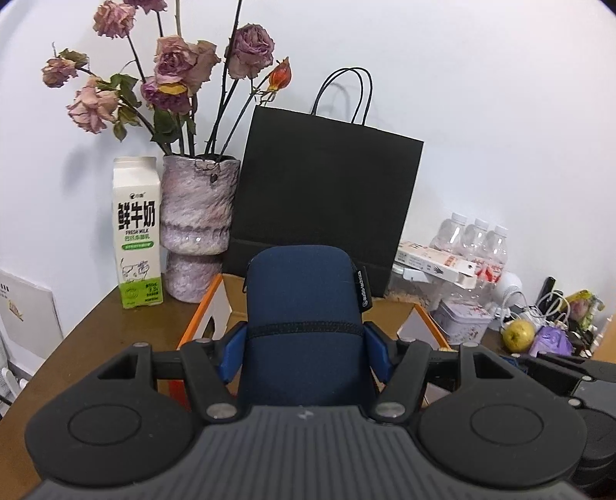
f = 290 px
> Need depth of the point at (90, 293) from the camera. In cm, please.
57cm
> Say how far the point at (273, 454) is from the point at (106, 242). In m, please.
0.66m
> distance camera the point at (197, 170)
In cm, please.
37cm
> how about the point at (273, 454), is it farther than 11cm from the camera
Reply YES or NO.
NO
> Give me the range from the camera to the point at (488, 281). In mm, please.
531mm
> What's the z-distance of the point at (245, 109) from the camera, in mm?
453mm
